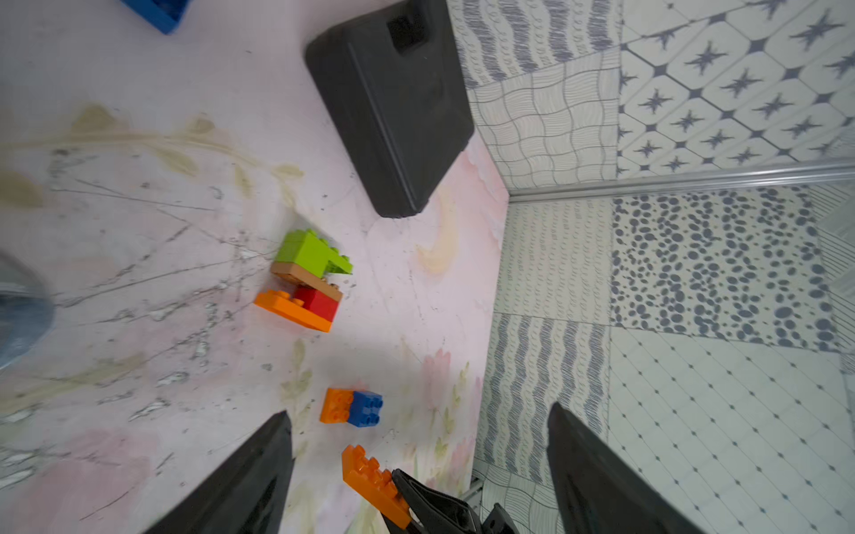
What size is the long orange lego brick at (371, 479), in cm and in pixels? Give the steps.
Physical span ≈ 6.6 cm
Endpoints: (342, 454), (409, 512)
Span in the image = √((409 - 342)² + (512 - 454)²) = 89 px
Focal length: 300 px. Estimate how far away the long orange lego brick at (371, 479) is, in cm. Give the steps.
Depth = focal length · physical span / span in the image = 300 · 6.6 / 89 = 22.2 cm
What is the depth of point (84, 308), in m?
0.17
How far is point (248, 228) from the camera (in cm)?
25.0
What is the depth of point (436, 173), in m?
0.38
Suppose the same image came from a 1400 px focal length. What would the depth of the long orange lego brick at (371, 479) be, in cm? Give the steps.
Depth = focal length · physical span / span in the image = 1400 · 6.6 / 89 = 103.8 cm
